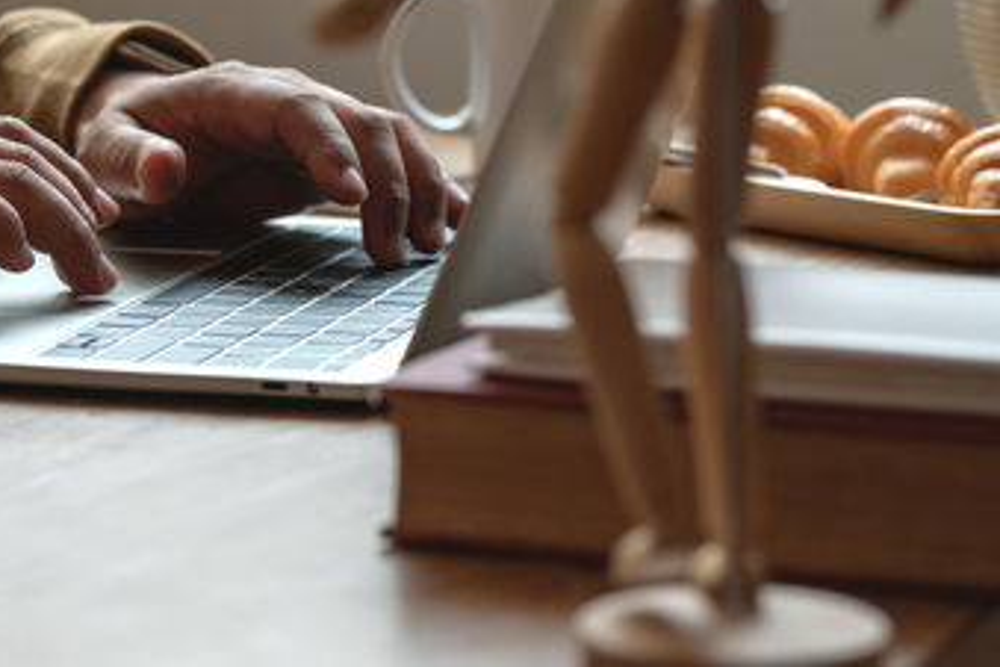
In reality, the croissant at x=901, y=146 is six centimetres wide.
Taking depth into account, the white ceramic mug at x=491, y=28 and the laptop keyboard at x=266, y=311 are thirty-two centimetres apart.
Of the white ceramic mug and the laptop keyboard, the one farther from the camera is the white ceramic mug.
